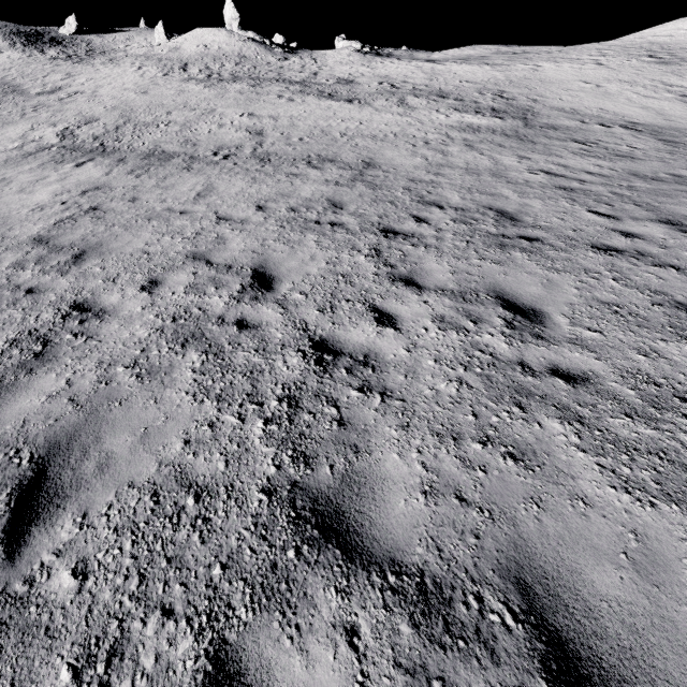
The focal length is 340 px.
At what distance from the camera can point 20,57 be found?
1617 inches

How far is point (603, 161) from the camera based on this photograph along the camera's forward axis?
459 inches

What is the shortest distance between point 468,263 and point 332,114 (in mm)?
16841

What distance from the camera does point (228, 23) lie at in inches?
1676

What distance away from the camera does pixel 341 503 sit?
276cm

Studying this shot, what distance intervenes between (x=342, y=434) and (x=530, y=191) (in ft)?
30.6

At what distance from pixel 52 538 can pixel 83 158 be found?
17.2 meters

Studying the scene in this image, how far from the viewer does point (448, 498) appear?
9.07 feet

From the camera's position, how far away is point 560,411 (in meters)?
3.47

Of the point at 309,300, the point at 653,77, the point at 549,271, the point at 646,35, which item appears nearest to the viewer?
the point at 309,300

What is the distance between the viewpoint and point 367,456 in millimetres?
3105

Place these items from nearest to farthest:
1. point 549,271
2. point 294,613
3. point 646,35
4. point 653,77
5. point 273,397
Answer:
point 294,613 → point 273,397 → point 549,271 → point 653,77 → point 646,35

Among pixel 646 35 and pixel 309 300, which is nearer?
pixel 309 300

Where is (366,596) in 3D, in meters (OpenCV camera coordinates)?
(0.15, 1.65, 2.25)

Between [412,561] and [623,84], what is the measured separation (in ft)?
111

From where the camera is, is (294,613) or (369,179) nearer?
(294,613)

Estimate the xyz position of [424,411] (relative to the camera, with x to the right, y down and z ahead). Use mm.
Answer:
(830, 698, 3520)

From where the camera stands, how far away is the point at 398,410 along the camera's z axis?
3541 millimetres

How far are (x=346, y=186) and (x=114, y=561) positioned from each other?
10060mm

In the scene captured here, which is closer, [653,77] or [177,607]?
[177,607]

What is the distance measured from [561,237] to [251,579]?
7773mm

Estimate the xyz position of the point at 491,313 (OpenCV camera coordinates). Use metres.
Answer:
(2.11, -0.42, 4.91)

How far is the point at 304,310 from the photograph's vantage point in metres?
5.15
